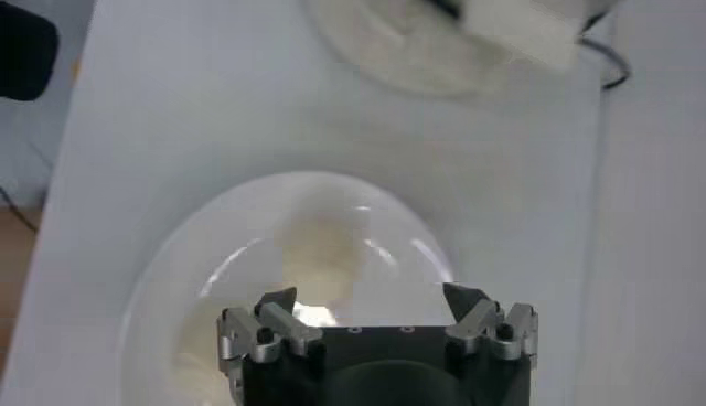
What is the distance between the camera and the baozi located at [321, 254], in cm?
It's 36.3 cm away.
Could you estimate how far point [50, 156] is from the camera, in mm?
It's about 737 mm away.
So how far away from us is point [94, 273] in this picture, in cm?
That's 30.5 cm.
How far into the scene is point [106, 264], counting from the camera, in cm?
30.8 cm, roughly.
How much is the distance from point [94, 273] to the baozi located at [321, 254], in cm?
About 19.6 cm, straight-line.
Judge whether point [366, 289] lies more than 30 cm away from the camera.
Yes
